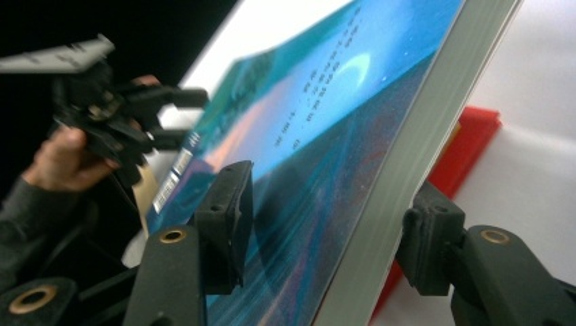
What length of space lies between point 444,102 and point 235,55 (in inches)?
15.25

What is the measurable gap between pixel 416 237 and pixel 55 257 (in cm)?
43.4

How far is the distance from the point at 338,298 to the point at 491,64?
6.36 inches

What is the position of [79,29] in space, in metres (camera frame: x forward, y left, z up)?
(0.752, 0.534, 0.344)

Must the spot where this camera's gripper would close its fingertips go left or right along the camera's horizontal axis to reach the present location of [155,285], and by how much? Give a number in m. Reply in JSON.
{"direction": "left", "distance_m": 0.033}

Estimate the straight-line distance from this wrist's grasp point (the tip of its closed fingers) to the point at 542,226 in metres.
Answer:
0.097

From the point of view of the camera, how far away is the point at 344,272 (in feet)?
0.263

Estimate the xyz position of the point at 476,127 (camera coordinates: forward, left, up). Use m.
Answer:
(0.144, -0.093, 0.018)

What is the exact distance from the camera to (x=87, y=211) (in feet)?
1.256

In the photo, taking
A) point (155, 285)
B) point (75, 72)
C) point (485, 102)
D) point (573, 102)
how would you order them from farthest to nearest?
point (75, 72)
point (485, 102)
point (573, 102)
point (155, 285)

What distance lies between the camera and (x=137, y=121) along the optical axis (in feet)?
1.057

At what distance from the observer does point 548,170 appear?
0.414 ft

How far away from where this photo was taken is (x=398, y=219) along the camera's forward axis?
3.19 inches

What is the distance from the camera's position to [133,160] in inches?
11.10

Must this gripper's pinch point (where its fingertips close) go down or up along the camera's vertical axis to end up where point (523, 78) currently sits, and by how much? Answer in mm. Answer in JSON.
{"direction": "up", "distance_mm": 50}

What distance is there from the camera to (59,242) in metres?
0.363

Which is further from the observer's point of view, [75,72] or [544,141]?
[75,72]

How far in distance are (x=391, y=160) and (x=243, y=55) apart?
36.5 centimetres

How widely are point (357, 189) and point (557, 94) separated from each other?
0.125m

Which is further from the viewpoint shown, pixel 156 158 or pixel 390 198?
pixel 156 158

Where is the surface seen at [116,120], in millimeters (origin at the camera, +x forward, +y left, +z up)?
(290, 169, 42)

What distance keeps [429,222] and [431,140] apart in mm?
23

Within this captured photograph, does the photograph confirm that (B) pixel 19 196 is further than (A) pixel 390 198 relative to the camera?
Yes

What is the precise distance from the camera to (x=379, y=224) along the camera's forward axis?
0.081 metres

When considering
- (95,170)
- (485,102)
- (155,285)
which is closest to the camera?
(155,285)

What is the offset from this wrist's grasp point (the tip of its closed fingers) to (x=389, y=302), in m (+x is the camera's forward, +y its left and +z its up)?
(0.030, -0.040, -0.061)

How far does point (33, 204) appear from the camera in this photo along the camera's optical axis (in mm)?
328
